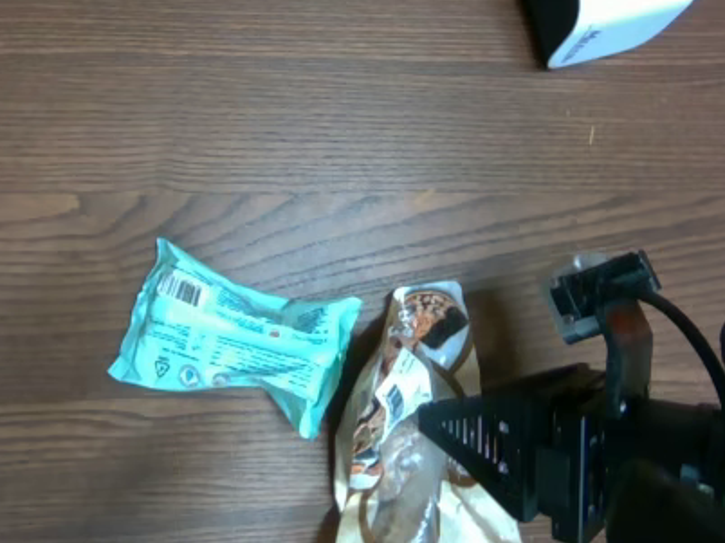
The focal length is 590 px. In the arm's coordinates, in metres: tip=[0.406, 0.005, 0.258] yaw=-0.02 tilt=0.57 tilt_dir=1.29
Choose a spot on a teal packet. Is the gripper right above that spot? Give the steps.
Teal packet: at (219, 336)
Spot straight below the gripper: (221, 385)
Error right in the image ~ -0.002 m
Error up in the image ~ 0.027 m
Image right, in the arm's axes = (cos(yaw), sin(yaw)) = (cos(-0.02), sin(-0.02)) = (1.000, -0.020)
Image up, in the arm's axes = (-sin(yaw), cos(yaw)) = (0.020, 1.000)
Move = error right * image right + error up * image up = -0.002 * (1.000, -0.020) + 0.027 * (0.020, 1.000) = (-0.001, 0.027) m
New position = tip + move = (0.406, 0.005) + (-0.001, 0.027) = (0.405, 0.032) m
Length of the move = sqrt((-0.001)**2 + 0.027**2) = 0.027 m
Lined up (within 0.02 m)? 0.027 >= 0.02, so no
